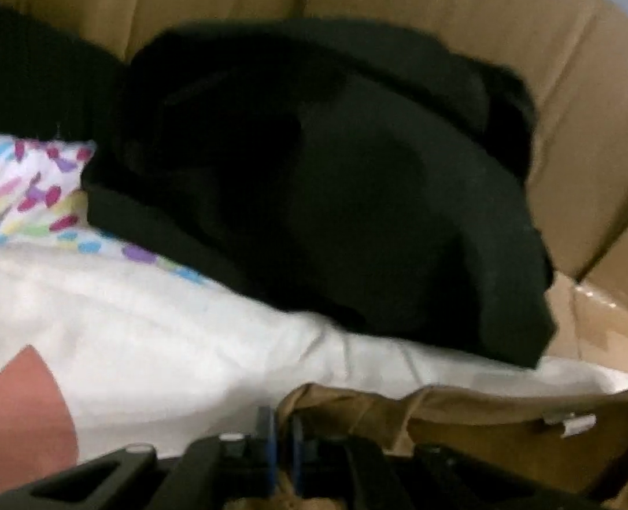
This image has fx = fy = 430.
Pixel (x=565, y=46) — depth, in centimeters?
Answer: I'd say 22.5 centimeters.
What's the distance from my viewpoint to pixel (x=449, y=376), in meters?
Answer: That's 0.228 meters.
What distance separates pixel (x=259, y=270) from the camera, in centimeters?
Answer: Its depth is about 21.0 centimeters.
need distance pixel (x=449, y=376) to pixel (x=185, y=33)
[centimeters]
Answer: The distance is about 23.4 centimeters.
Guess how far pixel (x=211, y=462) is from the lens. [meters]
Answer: Around 0.087 meters.
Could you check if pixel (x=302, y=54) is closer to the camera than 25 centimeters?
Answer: Yes.
